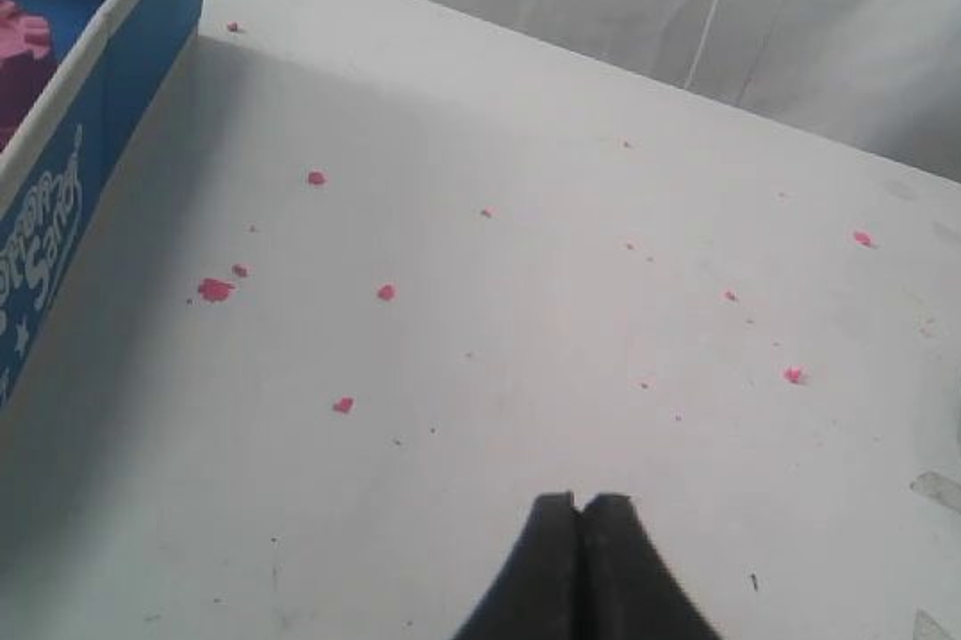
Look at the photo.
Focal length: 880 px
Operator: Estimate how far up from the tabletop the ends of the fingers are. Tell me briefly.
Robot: I'd estimate 5.8 in.
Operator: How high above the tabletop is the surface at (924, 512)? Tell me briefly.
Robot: Its height is 0.0 in.
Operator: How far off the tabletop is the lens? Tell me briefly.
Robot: The camera is at 9.5 in.
